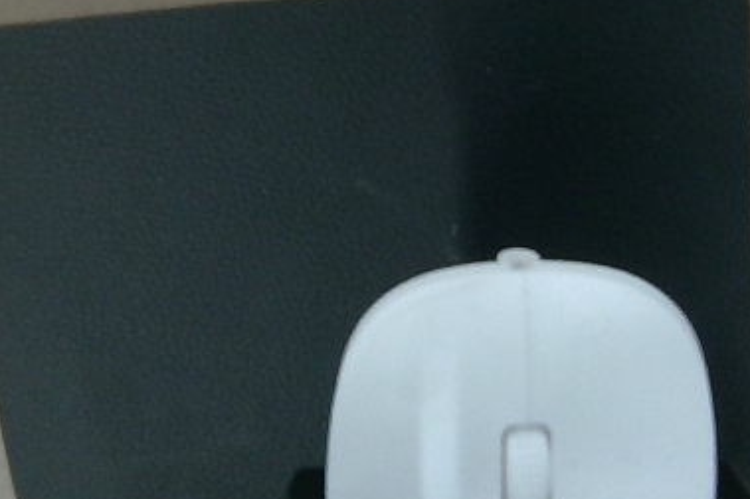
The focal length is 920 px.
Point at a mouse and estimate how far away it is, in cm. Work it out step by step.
Location: (521, 458)
Edge pixels: (327, 451), (715, 451)
Span in the image = 715 - 327 = 388 px
Actual span ≈ 5.7 cm
Distance = focal length · actual span / span in the image = 920 · 5.7 / 388 = 13.5 cm
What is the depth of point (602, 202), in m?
0.191
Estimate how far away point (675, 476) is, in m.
0.136
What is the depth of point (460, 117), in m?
0.187
